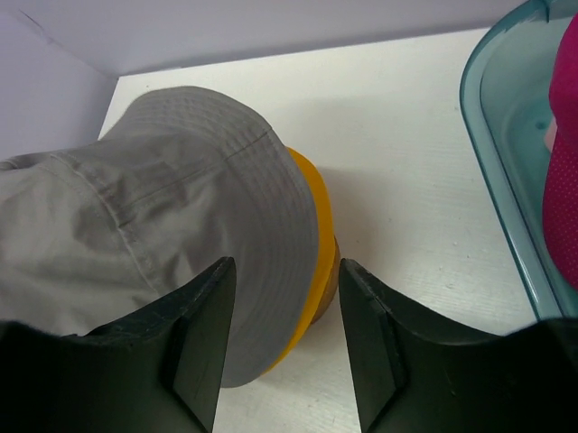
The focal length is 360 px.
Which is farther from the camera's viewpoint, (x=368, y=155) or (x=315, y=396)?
(x=368, y=155)

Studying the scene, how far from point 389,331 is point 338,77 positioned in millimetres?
420

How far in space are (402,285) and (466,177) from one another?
0.392ft

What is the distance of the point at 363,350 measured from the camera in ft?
0.317

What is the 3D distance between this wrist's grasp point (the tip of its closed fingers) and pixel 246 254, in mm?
71

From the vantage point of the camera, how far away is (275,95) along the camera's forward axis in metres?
0.488

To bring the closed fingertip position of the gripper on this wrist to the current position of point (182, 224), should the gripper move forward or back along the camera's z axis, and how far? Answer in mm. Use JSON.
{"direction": "forward", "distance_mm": 46}

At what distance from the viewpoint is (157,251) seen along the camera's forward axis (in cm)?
18.7

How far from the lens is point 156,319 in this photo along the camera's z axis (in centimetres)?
8.1

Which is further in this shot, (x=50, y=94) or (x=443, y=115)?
(x=50, y=94)

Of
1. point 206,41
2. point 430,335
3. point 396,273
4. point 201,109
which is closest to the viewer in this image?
point 430,335

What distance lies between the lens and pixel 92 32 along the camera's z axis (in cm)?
59.5

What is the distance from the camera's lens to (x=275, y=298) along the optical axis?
9.59 inches

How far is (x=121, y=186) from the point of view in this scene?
185 millimetres

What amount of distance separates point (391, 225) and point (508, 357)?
333mm

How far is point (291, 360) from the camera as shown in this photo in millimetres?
378

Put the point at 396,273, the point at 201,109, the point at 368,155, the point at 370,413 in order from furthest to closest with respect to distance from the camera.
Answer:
1. the point at 368,155
2. the point at 396,273
3. the point at 201,109
4. the point at 370,413

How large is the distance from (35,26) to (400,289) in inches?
29.51

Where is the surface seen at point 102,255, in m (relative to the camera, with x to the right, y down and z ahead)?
(-0.095, 0.021, 0.181)

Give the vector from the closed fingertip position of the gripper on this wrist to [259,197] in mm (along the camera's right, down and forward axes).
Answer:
(-15, -31, 84)

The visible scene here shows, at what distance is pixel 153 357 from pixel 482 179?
0.339m

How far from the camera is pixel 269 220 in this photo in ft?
0.773

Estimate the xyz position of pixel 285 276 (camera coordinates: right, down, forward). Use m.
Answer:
(-0.001, 0.042, 0.247)

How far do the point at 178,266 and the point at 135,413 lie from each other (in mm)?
133

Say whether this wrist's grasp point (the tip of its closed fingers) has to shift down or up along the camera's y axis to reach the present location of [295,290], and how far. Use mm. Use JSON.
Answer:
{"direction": "down", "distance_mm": 35}

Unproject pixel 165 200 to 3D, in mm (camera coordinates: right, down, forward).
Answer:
(-67, -8, 196)

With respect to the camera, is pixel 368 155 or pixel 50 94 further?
pixel 50 94
